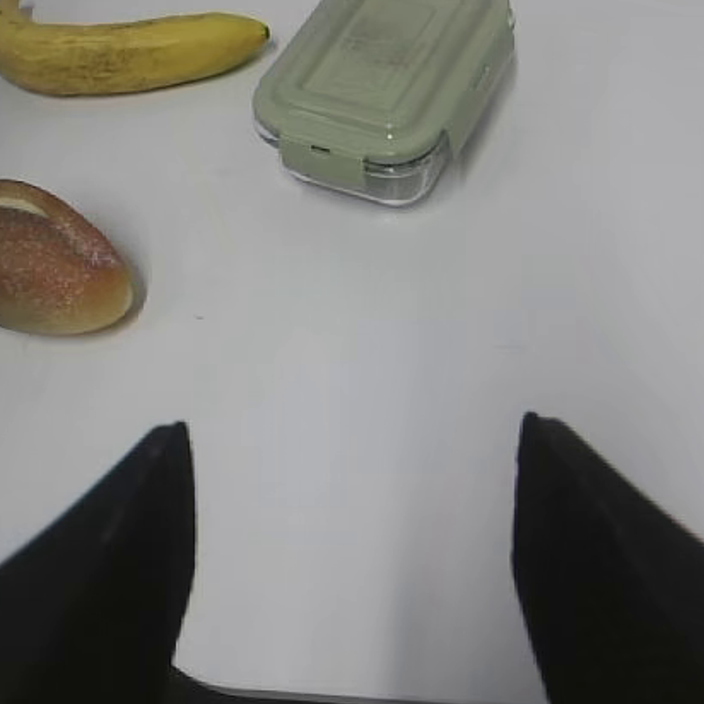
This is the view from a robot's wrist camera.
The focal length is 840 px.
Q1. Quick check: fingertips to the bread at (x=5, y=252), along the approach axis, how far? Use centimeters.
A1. About 25.6 cm

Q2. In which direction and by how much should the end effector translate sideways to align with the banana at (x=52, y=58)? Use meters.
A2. 0.167 m left

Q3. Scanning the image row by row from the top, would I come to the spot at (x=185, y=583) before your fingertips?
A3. No

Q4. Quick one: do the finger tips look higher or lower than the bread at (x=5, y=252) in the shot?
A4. Lower

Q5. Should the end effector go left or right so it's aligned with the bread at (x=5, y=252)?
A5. Left

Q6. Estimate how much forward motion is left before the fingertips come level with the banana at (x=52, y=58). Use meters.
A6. About 0.412 m

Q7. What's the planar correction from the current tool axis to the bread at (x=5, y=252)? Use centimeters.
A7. 15.0 cm left, 6.0 cm down

